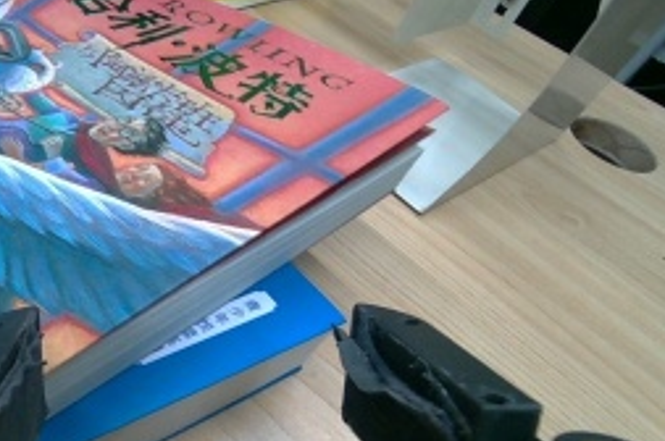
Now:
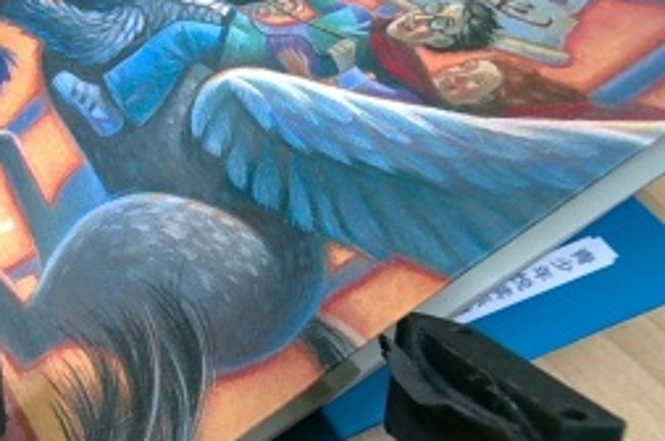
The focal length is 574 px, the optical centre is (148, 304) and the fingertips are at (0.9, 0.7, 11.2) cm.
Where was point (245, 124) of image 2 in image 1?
out of view
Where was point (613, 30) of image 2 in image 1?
[234, 158]
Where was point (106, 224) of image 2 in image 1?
out of view
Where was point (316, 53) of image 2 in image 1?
[31, 143]
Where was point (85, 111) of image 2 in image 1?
out of view
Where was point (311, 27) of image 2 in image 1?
[30, 123]
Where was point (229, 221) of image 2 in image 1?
out of view
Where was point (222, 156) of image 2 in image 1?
out of view
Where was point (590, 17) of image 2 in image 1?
[222, 145]
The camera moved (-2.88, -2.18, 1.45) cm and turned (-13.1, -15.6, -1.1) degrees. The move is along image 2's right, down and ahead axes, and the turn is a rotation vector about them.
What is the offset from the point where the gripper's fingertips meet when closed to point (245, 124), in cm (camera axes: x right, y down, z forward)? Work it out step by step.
Match in image 1: out of view, so can't triangulate
Depth by eye ≈ 12.8 cm
Right of the camera = (x − centre x) × depth ÷ focal length = (245 − 148) × 12.8 ÷ 574 = 2.2 cm
Down from the camera = (y − centre y) × depth ÷ focal length = (124 − 304) × 12.8 ÷ 574 = -4.0 cm
Offset = (right, down, depth) − fingertips = (2.2, -4.0, 12.8) − (0.9, 0.7, 11.2) = (1.3, -4.7, 1.6) cm
Between the fingers? no
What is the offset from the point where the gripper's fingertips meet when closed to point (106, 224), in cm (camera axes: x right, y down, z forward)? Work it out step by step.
Match in image 1: out of view, so can't triangulate
Depth by eye ≈ 11.9 cm
Right of the camera = (x − centre x) × depth ÷ focal length = (106 − 148) × 11.9 ÷ 574 = -0.9 cm
Down from the camera = (y − centre y) × depth ÷ focal length = (224 − 304) × 11.9 ÷ 574 = -1.7 cm
Offset = (right, down, depth) − fingertips = (-0.9, -1.7, 11.9) − (0.9, 0.7, 11.2) = (-1.8, -2.4, 0.7) cm
Between the fingers? no
